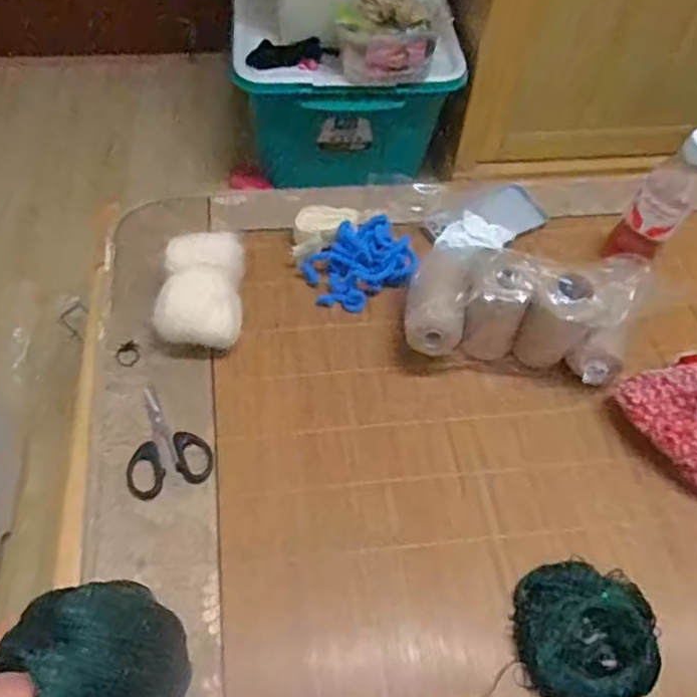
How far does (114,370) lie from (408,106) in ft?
3.313

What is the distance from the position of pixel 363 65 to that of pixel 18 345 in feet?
2.696

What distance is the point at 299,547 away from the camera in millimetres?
565

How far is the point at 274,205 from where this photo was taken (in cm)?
79.2

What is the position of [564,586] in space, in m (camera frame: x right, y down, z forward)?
(0.182, 0.200, 0.552)

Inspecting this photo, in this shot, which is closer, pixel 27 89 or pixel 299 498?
pixel 299 498

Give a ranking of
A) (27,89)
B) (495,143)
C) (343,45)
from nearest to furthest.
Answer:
(343,45) < (495,143) < (27,89)

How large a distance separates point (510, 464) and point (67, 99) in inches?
69.88

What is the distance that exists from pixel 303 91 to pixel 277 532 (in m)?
1.006

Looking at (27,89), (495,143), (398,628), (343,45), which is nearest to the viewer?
(398,628)

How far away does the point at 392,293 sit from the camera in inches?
27.96

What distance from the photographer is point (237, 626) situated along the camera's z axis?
1.737 feet

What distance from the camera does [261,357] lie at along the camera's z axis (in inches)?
26.21

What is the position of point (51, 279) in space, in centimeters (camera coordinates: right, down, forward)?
(-64.4, -14.9, 137.9)

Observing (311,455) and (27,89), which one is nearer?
(311,455)

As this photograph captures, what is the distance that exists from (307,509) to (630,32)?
127.5cm

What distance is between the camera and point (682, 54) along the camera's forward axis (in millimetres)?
1382

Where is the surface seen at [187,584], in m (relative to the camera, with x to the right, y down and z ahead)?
(-0.136, 0.198, 0.539)

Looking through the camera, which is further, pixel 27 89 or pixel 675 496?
pixel 27 89

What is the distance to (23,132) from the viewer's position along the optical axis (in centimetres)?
176.0

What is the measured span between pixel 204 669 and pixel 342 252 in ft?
1.427

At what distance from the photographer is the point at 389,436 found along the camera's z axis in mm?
626

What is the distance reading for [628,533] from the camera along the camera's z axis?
58.6cm
